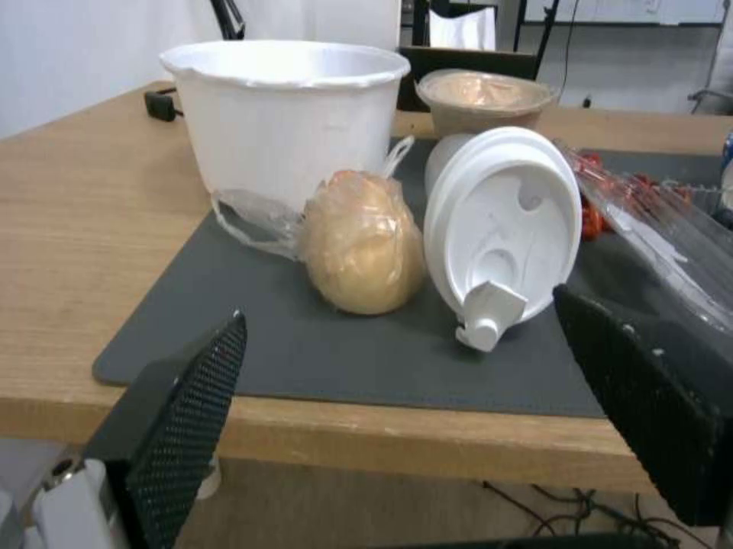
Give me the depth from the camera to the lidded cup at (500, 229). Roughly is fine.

Approx. 8 inches.

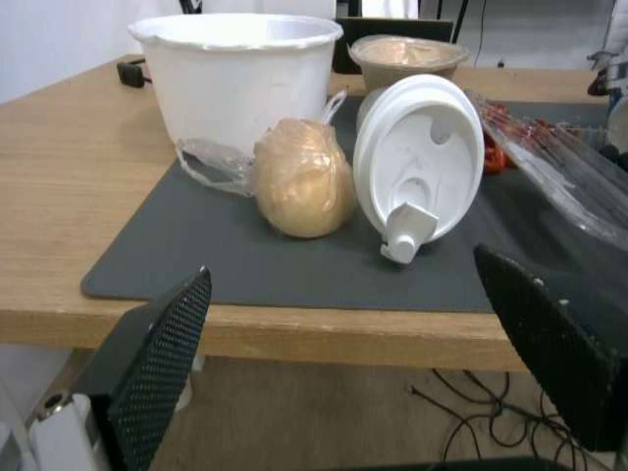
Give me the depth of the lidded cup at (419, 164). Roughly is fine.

Approx. 8 inches.

